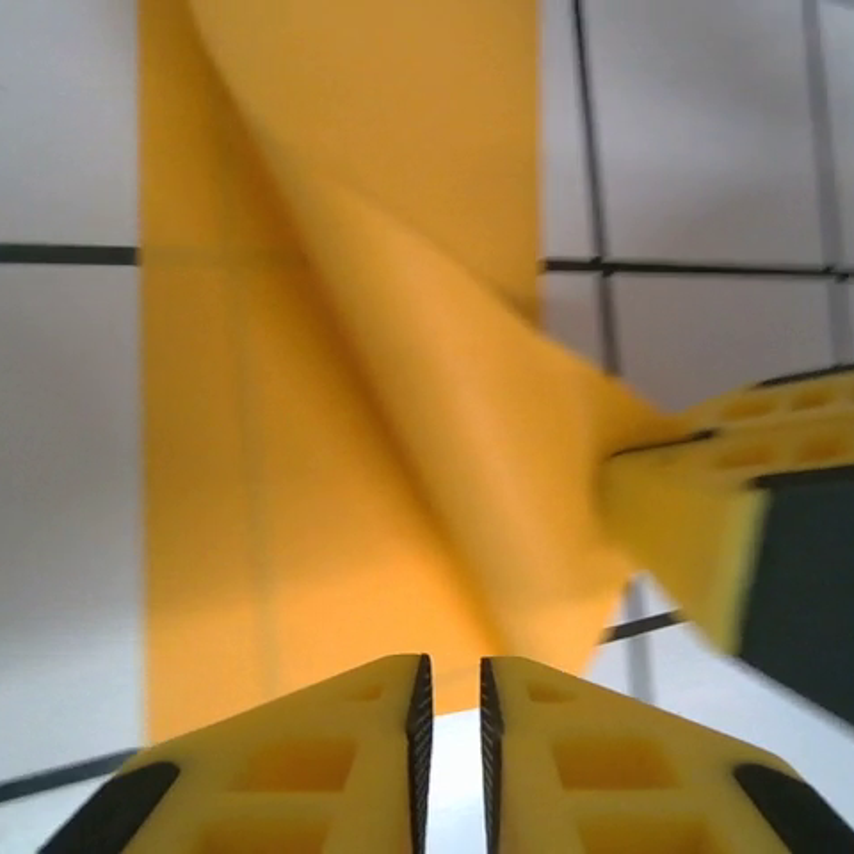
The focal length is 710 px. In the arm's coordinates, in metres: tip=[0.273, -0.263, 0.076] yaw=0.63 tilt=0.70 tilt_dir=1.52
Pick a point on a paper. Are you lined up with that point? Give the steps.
Paper: at (326, 356)
Spot straight below the gripper: (307, 605)
Offset right in the image ≈ 0.004 m
Offset up in the image ≈ 0.055 m
Image right, in the arm's axes = (cos(yaw), sin(yaw)) = (cos(0.63), sin(0.63)) = (0.808, 0.589)
Image up, in the arm's axes = (-sin(yaw), cos(yaw)) = (-0.589, 0.808)
Move = offset right × image right + offset up × image up = 0.004 × (0.808, 0.589) + 0.055 × (-0.589, 0.808) = (-0.029, 0.047) m
New position = tip + move = (0.273, -0.263) + (-0.029, 0.047) = (0.244, -0.216) m
Length of the move = √((-0.029)² + 0.047²) = 0.055 m
Lined up (within 0.02 m)? 0.055 ≥ 0.02, so no
